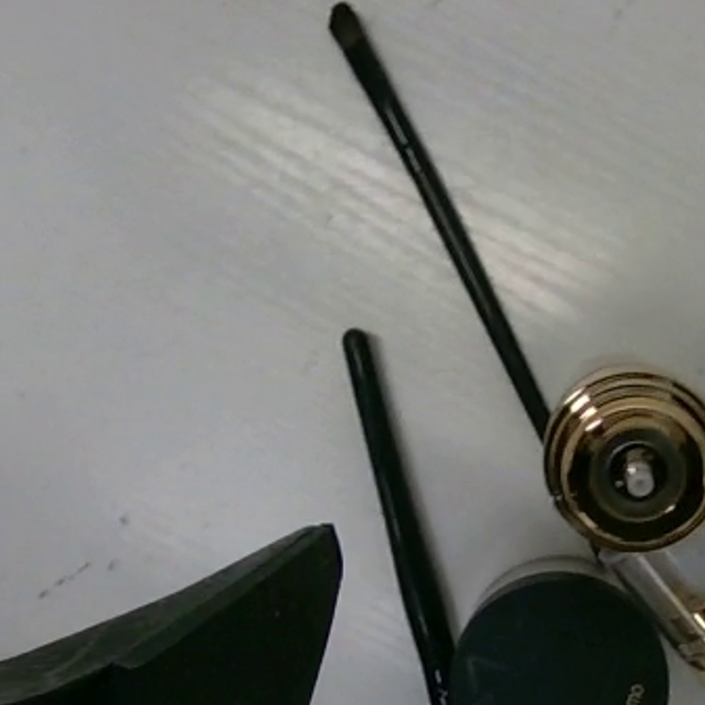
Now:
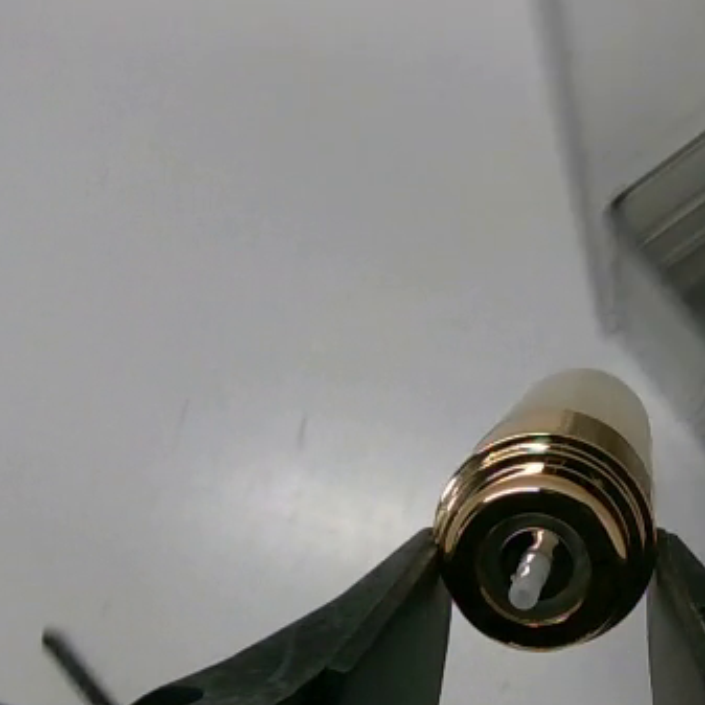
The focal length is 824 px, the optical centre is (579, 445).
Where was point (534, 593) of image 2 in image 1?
moved
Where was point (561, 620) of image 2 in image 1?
moved
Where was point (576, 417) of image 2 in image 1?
moved
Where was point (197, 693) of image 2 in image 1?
on the gripper
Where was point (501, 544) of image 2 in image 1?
moved
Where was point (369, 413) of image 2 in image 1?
out of view
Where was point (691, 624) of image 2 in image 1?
on the gripper
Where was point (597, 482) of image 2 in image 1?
moved
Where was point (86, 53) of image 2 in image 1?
out of view
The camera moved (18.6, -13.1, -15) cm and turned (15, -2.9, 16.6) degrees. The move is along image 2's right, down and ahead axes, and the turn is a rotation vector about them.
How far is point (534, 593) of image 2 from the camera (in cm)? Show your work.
Match in image 1: it moved, so can't triangulate
Depth by eye ≈ 13.0 cm
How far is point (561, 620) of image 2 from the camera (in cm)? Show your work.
Match in image 1: it moved, so can't triangulate
Depth by eye ≈ 13.7 cm
